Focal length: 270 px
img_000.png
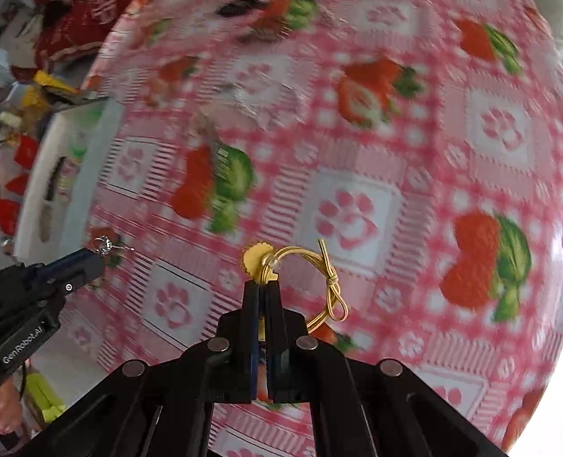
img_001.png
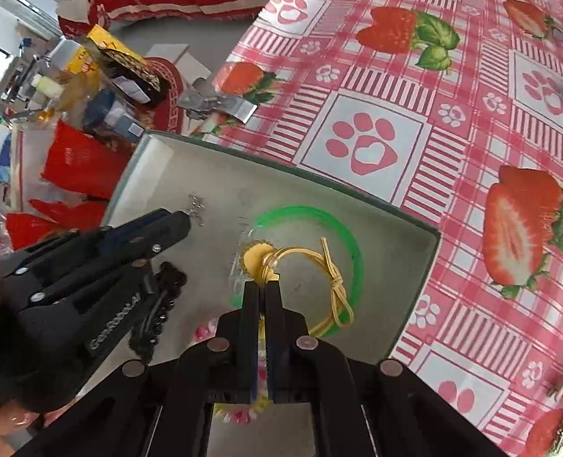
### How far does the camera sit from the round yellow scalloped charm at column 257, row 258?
About 12.9 centimetres

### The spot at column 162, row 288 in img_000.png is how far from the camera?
About 24.4 centimetres

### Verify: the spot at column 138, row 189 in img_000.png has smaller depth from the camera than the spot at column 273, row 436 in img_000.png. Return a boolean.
False

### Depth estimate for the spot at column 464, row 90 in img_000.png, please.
About 18.9 centimetres

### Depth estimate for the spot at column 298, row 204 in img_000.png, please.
About 21.8 centimetres

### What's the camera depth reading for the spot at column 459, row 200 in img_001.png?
About 13.6 centimetres

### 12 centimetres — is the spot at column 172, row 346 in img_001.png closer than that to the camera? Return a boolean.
False

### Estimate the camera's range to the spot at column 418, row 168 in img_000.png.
About 19.4 centimetres

